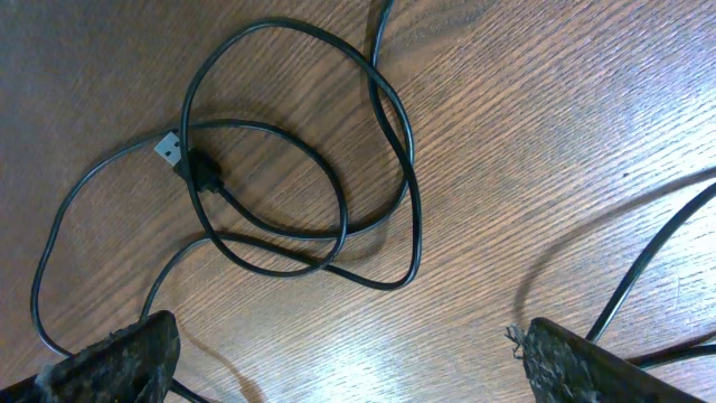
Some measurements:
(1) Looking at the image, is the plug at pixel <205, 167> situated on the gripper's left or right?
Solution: left
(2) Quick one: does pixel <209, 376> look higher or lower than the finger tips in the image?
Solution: In the image, pixel <209, 376> appears lower than the finger tips.
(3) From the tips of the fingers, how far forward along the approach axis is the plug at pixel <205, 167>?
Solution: Around 9 centimetres to go.
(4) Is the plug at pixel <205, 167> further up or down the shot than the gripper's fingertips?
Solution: In the shot, the plug at pixel <205, 167> appears further up.
